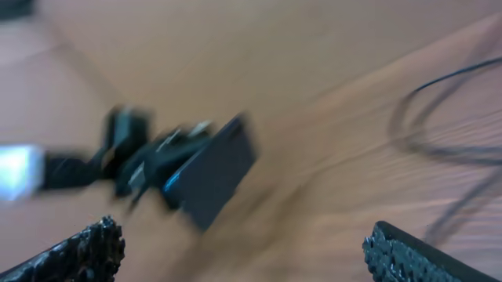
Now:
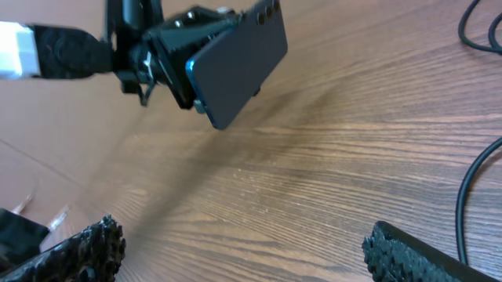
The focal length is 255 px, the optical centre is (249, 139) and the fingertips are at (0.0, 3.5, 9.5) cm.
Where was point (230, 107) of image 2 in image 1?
[210, 210]
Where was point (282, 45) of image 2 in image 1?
[249, 155]
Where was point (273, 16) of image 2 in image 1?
[239, 135]
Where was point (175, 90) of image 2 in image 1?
[163, 194]
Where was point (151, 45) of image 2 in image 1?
[139, 163]
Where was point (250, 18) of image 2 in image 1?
[220, 138]
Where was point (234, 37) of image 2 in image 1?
[209, 153]
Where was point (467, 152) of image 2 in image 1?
[421, 234]
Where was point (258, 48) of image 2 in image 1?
[228, 159]
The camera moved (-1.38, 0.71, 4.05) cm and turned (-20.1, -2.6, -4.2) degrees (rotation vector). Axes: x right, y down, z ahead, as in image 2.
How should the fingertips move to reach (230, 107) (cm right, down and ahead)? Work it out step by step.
In image 1: (210, 210)
Lens distortion: small
With the camera's turn undone = (210, 210) rotated by (20.1, 2.6, 4.2) degrees = (221, 116)
Disparity in x = 221 - 230 = -9 px, too small to triangulate
Depth by eye ≈ 25.0 cm
Right of the camera = (x - centre x) · depth / focal length = (230 - 249) · 25.0 / 255 = -1.9 cm
Down from the camera = (y - centre y) · depth / focal length = (107 - 139) · 25.0 / 255 = -3.1 cm
Offset = (right, down, depth) - fingertips = (-1.9, -3.1, 25.0) - (0.0, 3.5, 9.5) = (-1.9, -6.6, 15.5) cm
Would the fingertips close on that exact spot? no
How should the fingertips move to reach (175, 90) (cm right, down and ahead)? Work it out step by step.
In image 1: (163, 194)
Lens distortion: small, but the parallax is too slight for a reliable depth
Depth by eye ≈ 30.5 cm
Right of the camera = (x - centre x) · depth / focal length = (175 - 249) · 30.5 / 255 = -8.9 cm
Down from the camera = (y - centre y) · depth / focal length = (90 - 139) · 30.5 / 255 = -5.9 cm
Offset = (right, down, depth) - fingertips = (-8.9, -5.9, 30.5) - (0.0, 3.5, 9.5) = (-8.9, -9.4, 21.0) cm
Would the fingertips close on that exact spot? no
